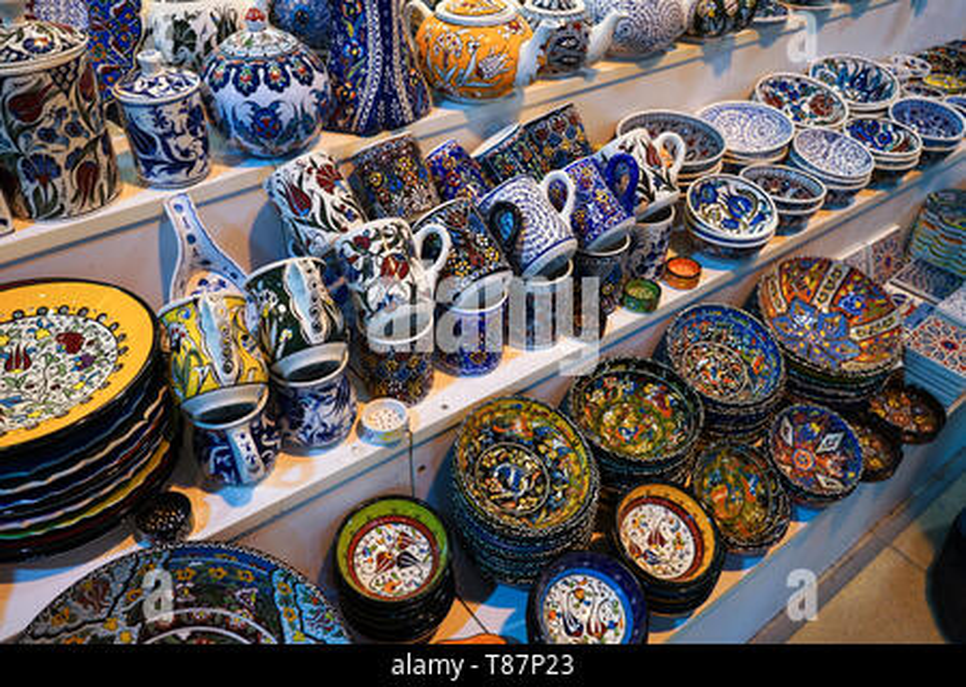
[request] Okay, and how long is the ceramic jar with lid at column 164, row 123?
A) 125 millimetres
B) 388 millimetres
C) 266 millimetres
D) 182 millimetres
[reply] A
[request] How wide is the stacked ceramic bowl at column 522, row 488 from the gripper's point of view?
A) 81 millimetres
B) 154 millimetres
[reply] B
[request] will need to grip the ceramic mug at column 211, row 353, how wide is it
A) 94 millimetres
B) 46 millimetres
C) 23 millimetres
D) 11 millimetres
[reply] A
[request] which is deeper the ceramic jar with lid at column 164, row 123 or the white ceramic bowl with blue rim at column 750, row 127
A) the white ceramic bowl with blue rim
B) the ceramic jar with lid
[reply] A
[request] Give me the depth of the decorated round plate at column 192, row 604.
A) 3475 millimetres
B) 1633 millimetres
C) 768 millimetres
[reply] C
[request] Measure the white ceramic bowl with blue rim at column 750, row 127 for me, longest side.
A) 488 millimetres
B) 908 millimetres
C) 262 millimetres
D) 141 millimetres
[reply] D
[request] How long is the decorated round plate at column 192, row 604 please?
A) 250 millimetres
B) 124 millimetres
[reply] A
